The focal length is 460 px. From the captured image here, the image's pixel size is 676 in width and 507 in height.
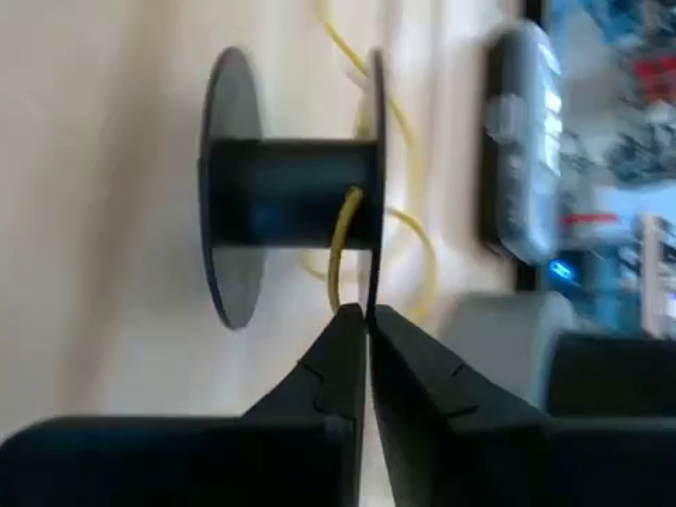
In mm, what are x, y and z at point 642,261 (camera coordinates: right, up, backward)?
(1667, -42, -2536)

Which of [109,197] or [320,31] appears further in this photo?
[320,31]

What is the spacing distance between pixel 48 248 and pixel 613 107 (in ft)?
16.202

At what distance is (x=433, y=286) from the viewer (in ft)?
0.853

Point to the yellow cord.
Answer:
(335, 258)

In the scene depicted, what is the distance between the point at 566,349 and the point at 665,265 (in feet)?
9.829

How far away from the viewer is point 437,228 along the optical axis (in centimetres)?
26.5

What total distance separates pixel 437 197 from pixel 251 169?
175mm

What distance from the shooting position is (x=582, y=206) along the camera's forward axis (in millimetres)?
3938

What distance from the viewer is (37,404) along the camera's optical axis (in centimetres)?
9.7

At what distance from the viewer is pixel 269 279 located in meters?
0.155

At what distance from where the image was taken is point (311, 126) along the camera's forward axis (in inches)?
6.90

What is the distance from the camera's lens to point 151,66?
4.75 inches

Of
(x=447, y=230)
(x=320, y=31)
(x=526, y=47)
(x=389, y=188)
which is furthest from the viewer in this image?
(x=526, y=47)

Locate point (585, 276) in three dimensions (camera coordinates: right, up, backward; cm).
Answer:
(133.1, -12.5, -249.5)

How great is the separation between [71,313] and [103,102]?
52mm

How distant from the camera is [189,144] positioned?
13.0 cm

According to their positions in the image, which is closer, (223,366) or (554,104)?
(223,366)
